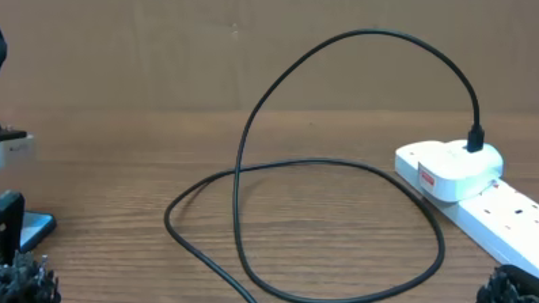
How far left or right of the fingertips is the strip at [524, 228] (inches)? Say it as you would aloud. Eight inches right
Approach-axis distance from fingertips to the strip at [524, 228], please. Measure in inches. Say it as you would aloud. Eight inches
